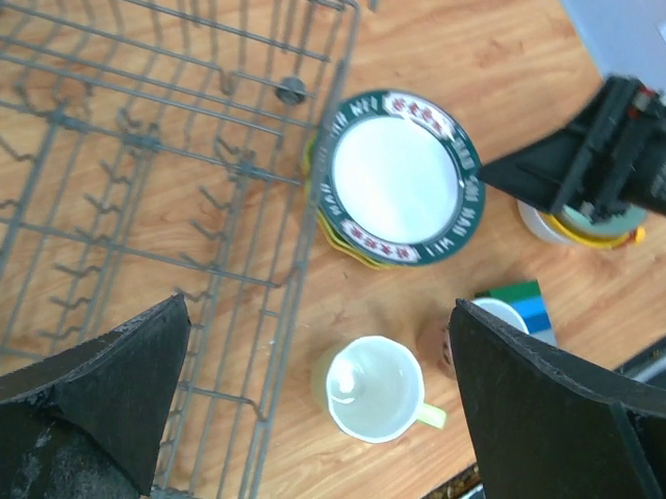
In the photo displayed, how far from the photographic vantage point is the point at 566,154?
0.336 metres

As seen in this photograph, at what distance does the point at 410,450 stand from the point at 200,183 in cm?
36.0

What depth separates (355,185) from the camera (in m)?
0.483

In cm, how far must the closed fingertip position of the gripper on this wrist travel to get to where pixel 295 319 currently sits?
32.0

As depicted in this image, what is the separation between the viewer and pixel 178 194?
0.472 metres

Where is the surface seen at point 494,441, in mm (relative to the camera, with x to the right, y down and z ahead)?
(40, 47, 111)

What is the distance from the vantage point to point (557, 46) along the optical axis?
0.645 meters

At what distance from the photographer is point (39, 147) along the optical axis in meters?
0.449

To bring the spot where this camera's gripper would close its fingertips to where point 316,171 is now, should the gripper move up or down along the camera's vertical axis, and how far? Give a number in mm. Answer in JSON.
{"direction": "up", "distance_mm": 97}

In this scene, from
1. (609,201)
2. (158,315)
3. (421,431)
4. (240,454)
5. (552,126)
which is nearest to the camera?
(158,315)

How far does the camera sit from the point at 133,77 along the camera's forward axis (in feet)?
1.572

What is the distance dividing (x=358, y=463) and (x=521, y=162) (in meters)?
0.327

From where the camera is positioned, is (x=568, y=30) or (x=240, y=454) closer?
(x=240, y=454)

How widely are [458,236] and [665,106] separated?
0.216 meters

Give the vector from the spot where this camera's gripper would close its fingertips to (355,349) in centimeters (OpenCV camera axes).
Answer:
(2.5, 7.5, 27.1)

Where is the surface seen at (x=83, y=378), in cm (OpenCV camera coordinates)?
(-4.6, 2.4, 8.2)

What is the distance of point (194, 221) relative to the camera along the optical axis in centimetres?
46.9

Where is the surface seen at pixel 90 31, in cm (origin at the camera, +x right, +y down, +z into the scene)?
(-26.6, -23.8, 48.3)

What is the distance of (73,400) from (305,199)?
42.7 cm

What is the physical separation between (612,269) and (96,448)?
2.099 ft

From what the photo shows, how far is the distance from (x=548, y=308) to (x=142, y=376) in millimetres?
537

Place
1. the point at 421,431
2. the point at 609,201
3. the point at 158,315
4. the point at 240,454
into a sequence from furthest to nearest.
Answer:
1. the point at 421,431
2. the point at 240,454
3. the point at 609,201
4. the point at 158,315

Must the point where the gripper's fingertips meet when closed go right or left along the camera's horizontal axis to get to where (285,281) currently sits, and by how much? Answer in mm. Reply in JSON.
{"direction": "left", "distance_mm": 46}

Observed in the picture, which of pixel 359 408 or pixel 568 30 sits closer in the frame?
pixel 359 408

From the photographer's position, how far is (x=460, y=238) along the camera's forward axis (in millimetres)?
486

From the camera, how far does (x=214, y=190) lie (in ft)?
1.583

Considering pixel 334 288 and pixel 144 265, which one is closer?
pixel 144 265
